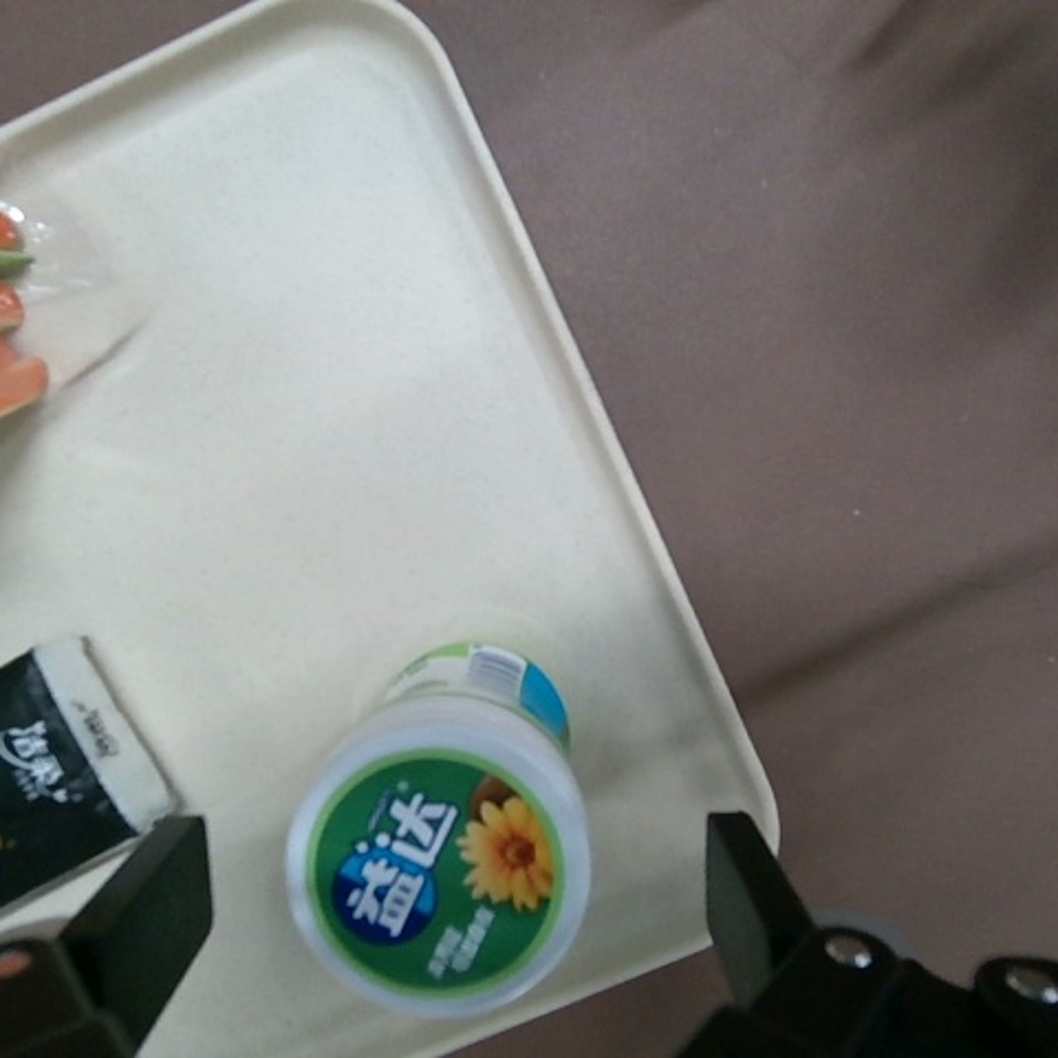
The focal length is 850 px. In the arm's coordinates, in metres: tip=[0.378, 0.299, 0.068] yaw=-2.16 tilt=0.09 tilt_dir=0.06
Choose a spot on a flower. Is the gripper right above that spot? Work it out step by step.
Flower: at (512, 854)
Going straight down, the gripper lands at: (465, 822)
Gap right in the image ≈ 0.010 m
Gap up in the image ≈ -0.002 m
Image right, in the arm's axes = (cos(yaw), sin(yaw)) = (cos(-2.16), sin(-2.16)) = (-0.556, -0.831)
Image up, in the arm's axes = (-sin(yaw), cos(yaw)) = (0.831, -0.556)
Move = gap right * image right + gap up * image up = 0.010 * (-0.556, -0.831) + (-0.002) * (0.831, -0.556) = (-0.007, -0.007) m
New position = tip + move = (0.378, 0.299) + (-0.007, -0.007) = (0.371, 0.292) m
Length of the move = sqrt((-0.007)^2 + (-0.007)^2) = 0.010 m
Lined up (within 0.02 m)? 0.010 < 0.02, so yes
